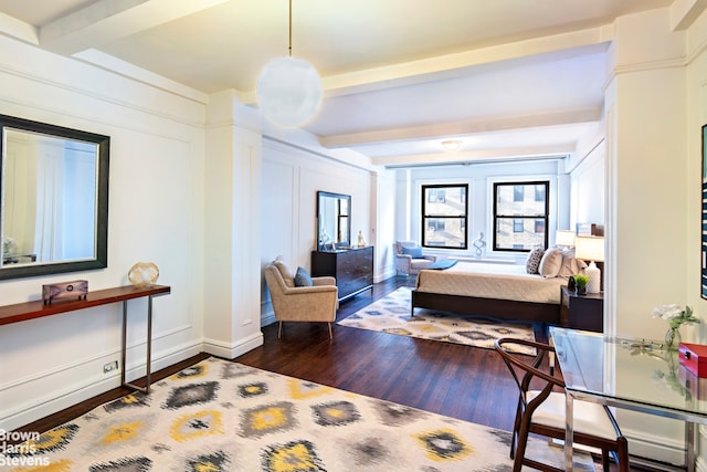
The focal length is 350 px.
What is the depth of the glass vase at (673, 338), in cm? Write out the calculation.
Edges: (673, 327), (673, 349)
Physical size ≈ 12.4 cm
Size in pixels = 349 − 327 = 22 px
Depth = focal length × physical size ÷ size in pixels = 350 × 12.4 ÷ 22 = 197.3 cm
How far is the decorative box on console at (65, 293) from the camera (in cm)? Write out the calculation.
Edges: (41, 295), (88, 288)
Physical size ≈ 32.1 cm
Size in pixels = √((88 − 41)² + (295 − 288)²) = 48 px
Depth = focal length × physical size ÷ size in pixels = 350 × 32.1 ÷ 48 = 234.1 cm
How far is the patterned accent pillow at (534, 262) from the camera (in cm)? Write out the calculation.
Edges: (538, 247), (530, 274)
Physical size ≈ 41.7 cm
Size in pixels = √((538 − 530)² + (274 − 247)²) = 28 px
Depth = focal length × physical size ÷ size in pixels = 350 × 41.7 ÷ 28 = 521.3 cm
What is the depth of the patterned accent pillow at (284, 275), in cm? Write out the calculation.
Edges: (276, 260), (294, 286)
Physical size ≈ 39.7 cm
Size in pixels = √((294 − 276)² + (286 − 260)²) = 32 px
Depth = focal length × physical size ÷ size in pixels = 350 × 39.7 ÷ 32 = 434.2 cm
